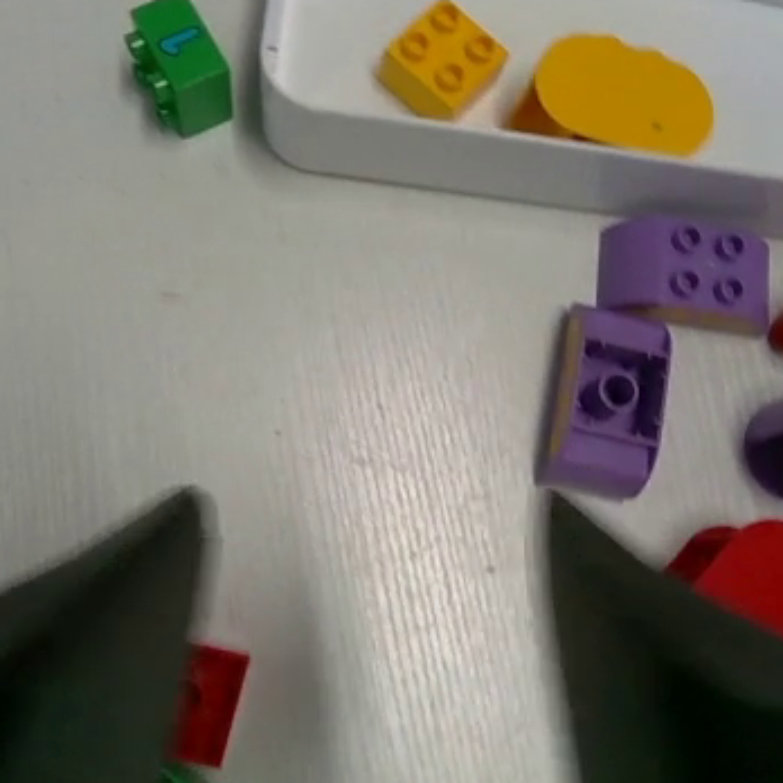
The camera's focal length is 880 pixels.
Moving sideways, through which edge could the small green lego at (178, 61) leave the frame only after the longer trip: right or left?
A: left B: right
B
After a horizontal flip of the picture, which one should I tell a viewer is the rightmost, the yellow lego at (444, 59) or the small green lego at (178, 61)?
A: the yellow lego B: the small green lego
B
